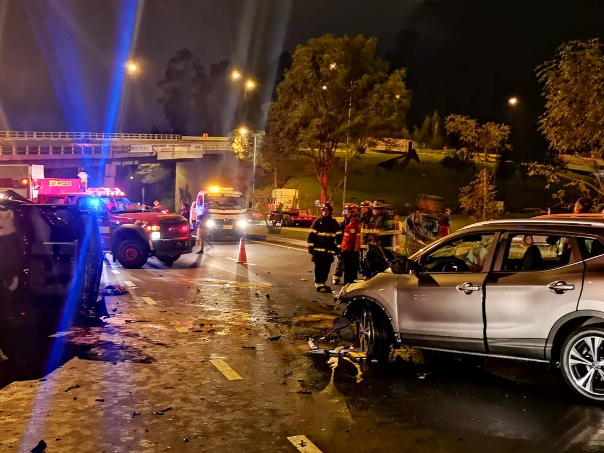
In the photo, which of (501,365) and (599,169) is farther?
(599,169)

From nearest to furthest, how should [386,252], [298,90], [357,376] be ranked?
1. [357,376]
2. [386,252]
3. [298,90]

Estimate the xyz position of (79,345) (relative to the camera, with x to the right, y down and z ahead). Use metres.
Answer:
(-2.74, 1.47, 7.30)

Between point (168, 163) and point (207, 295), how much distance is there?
66.9m

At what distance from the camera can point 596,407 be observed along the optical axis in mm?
5038

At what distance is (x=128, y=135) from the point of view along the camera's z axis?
261ft

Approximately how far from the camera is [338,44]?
26.9 metres

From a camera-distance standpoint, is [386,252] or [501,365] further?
[386,252]

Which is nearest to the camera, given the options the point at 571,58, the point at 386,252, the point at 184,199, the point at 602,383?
the point at 602,383

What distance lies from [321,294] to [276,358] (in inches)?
184

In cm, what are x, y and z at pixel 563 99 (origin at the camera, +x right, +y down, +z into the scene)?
(588, -286, 1311)

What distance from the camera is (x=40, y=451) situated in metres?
4.22

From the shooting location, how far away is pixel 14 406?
5.14 meters

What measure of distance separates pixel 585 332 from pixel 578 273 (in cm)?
51

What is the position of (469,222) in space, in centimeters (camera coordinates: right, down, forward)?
(1006, -26, 3522)

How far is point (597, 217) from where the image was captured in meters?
6.00

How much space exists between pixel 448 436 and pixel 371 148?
2635cm

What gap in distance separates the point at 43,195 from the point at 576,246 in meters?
19.0

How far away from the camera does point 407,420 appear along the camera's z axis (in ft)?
15.8

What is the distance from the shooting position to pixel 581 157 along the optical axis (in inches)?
584

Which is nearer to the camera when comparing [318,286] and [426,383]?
[426,383]

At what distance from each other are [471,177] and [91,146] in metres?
40.7

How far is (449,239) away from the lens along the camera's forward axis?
606 centimetres
